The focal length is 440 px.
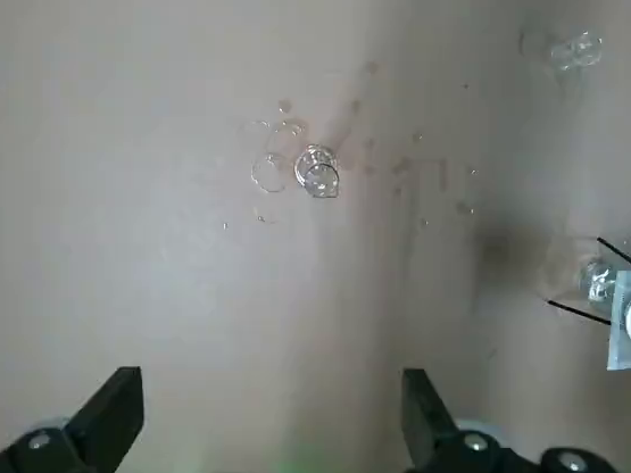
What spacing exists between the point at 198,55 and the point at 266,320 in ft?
1.251

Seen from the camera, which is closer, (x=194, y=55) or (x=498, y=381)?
(x=194, y=55)

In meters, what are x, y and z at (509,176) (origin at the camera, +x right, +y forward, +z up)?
(0.272, 0.626, 0.084)

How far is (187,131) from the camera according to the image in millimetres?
591

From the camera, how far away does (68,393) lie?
666 mm

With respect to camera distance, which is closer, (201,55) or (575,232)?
(201,55)

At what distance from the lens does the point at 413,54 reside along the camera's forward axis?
1.916 feet

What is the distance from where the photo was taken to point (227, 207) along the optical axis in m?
0.616

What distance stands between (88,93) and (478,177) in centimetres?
54.5

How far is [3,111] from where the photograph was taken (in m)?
0.573

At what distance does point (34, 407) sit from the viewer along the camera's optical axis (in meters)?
0.668

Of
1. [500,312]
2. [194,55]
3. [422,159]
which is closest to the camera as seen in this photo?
[194,55]

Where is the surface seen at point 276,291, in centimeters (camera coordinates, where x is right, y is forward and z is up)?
(-5.7, 64.5, -8.0)

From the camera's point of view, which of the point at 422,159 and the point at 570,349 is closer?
the point at 422,159

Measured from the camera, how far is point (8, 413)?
668 mm

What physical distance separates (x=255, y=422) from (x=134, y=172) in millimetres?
421

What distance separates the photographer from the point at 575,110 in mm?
611

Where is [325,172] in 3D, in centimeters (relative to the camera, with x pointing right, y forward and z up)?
(1.4, 61.2, 8.9)

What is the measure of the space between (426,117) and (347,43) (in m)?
0.145

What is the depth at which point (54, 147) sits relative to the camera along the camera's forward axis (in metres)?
0.586

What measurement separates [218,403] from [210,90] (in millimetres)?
464

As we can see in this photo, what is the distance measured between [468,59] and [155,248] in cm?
50.3

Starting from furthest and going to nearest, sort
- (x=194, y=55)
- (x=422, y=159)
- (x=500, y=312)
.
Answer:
(x=500, y=312), (x=422, y=159), (x=194, y=55)
